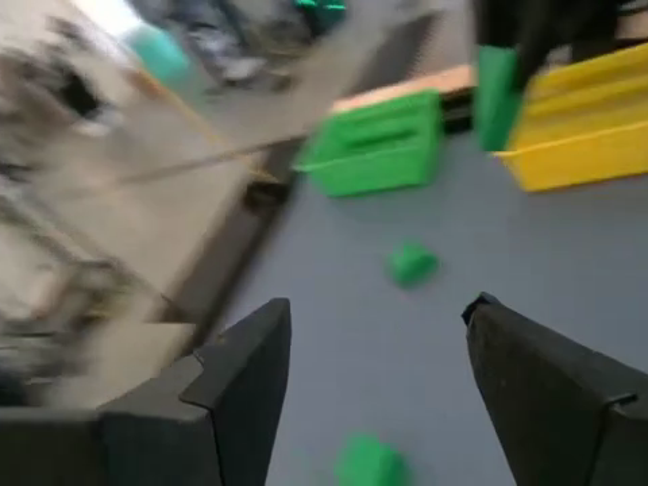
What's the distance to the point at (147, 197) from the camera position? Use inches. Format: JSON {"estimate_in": 143.3}
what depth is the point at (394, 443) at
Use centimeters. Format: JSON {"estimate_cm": 28.4}
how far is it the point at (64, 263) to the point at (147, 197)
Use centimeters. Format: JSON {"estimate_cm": 93.2}
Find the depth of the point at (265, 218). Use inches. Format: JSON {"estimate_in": 21.9}
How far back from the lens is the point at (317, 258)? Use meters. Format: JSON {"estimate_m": 0.469}
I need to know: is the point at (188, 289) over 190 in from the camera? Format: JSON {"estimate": false}
